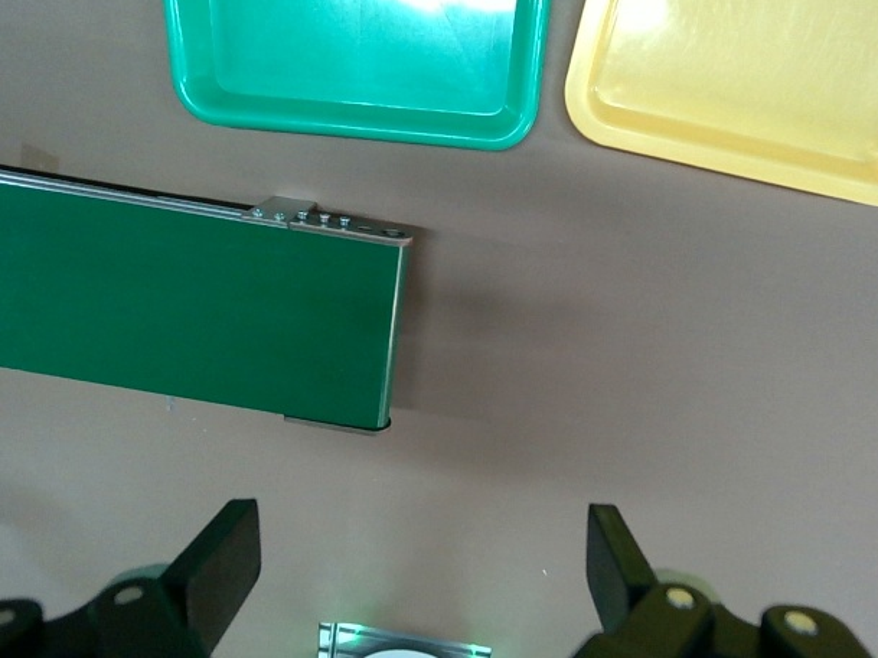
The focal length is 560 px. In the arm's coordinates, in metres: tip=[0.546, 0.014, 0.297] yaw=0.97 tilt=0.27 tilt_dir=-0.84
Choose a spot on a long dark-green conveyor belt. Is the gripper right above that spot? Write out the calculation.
Long dark-green conveyor belt: pixel (186, 313)
Going straight down, the gripper lands at: (472, 249)
Offset right in the picture ≈ -0.204 m
Offset up in the picture ≈ -0.032 m
Picture right, in the arm's axes = (cos(yaw), sin(yaw)) = (cos(0.97), sin(0.97)) = (0.565, 0.825)
Picture up, in the arm's axes = (-sin(yaw), cos(yaw)) = (-0.825, 0.565)
Move = offset right × picture right + offset up × picture up = -0.204 × (0.565, 0.825) + (-0.032) × (-0.825, 0.565) = (-0.089, -0.186) m
New position = tip + move = (0.546, 0.014) + (-0.089, -0.186) = (0.457, -0.172) m
Distance to move = √((-0.089)² + (-0.186)²) = 0.206 m
Lined up (within 0.02 m)? 0.206 ≥ 0.02, so no
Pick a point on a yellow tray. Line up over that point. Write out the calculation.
Yellow tray: pixel (867, 166)
Going straight down, the gripper lands at: (472, 249)
Offset right in the picture ≈ 0.282 m
Offset up in the picture ≈ 0.067 m
Picture right, in the arm's axes = (cos(yaw), sin(yaw)) = (cos(0.97), sin(0.97)) = (0.565, 0.825)
Picture up, in the arm's axes = (-sin(yaw), cos(yaw)) = (-0.825, 0.565)
Move = offset right × picture right + offset up × picture up = 0.282 × (0.565, 0.825) + 0.067 × (-0.825, 0.565) = (0.104, 0.271) m
New position = tip + move = (0.546, 0.014) + (0.104, 0.271) = (0.650, 0.285) m
Distance to move = √(0.104² + 0.271²) = 0.290 m
Already lined up (within 0.02 m)? 0.290 ≥ 0.02, so no
